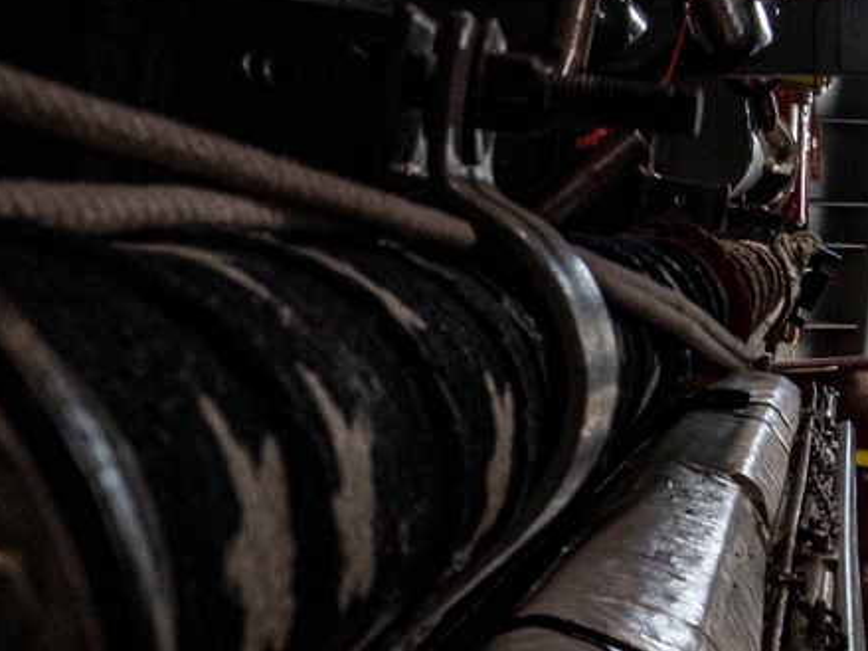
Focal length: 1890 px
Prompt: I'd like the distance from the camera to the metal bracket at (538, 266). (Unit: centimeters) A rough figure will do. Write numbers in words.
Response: One hundred twenty-four centimetres

